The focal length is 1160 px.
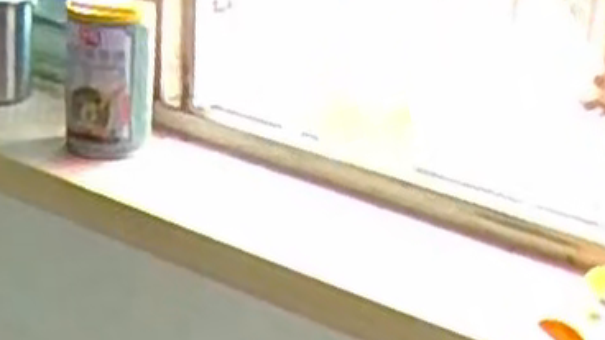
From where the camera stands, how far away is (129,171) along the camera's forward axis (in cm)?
91.3

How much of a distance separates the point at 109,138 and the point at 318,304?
0.835 feet

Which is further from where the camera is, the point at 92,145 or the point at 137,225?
the point at 92,145

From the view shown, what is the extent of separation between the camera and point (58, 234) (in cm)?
87.6

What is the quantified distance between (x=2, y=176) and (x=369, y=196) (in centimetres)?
27.2

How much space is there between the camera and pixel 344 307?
0.73 metres

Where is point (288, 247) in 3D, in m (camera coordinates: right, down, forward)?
(-0.010, 0.059, 0.901)

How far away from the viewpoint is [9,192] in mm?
886

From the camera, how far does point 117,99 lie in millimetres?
894

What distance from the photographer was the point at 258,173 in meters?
0.91

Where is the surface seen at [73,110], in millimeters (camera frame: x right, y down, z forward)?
(-177, -46, 910)

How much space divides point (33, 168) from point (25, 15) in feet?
0.53

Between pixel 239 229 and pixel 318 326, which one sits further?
pixel 239 229

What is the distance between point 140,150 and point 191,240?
15.8 cm

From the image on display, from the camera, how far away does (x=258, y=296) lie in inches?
30.41

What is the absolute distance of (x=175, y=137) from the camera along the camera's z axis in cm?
95.9

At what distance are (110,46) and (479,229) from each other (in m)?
0.30

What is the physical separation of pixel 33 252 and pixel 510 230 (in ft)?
1.21

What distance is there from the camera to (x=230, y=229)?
90.0 centimetres

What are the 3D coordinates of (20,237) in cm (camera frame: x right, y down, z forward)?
(-21.7, 5.1, 91.7)
